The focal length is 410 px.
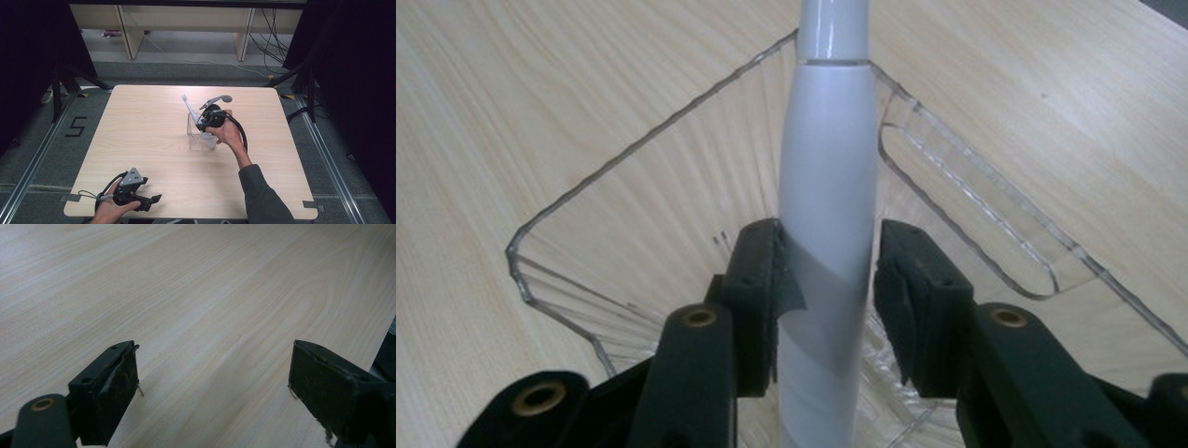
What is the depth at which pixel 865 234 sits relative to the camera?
0.087 m

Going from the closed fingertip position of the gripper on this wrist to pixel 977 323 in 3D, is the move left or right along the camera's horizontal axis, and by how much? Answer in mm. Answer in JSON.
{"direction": "right", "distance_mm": 22}

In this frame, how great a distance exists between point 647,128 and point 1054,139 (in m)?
0.229

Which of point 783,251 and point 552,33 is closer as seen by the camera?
point 783,251

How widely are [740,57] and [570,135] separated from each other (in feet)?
0.355

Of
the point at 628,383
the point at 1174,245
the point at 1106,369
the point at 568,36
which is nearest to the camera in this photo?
the point at 628,383

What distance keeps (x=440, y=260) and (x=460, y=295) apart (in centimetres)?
2.3

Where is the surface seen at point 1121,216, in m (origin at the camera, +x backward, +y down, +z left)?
(-0.208, -0.004, -0.171)

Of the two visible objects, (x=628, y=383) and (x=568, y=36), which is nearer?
(x=628, y=383)

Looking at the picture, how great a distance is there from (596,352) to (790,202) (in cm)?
13.9

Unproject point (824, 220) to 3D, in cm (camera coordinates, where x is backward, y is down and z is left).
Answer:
(-8.3, 0.0, -0.7)

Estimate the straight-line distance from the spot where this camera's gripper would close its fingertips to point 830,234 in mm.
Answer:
29

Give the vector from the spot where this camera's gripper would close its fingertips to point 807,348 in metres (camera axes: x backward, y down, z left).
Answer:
(0.020, 0.022, 0.005)

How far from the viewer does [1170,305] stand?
19.0cm

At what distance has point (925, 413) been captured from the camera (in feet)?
0.557

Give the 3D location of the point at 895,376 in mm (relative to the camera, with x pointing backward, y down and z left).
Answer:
(-175, 66, -45)

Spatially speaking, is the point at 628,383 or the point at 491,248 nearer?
the point at 628,383

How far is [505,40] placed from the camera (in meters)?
0.252

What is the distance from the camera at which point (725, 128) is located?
227 millimetres

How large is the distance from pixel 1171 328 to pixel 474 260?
32.9 cm

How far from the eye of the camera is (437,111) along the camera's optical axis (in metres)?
0.230

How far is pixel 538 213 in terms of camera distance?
0.671 feet

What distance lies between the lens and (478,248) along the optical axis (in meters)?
0.197

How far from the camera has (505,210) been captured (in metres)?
0.206

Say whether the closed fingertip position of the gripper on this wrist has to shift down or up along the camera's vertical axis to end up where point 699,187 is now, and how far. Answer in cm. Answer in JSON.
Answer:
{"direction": "up", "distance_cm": 2.5}

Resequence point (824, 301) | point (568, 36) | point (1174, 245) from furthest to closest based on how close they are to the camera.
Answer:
point (568, 36) → point (1174, 245) → point (824, 301)

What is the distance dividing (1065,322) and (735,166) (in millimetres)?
177
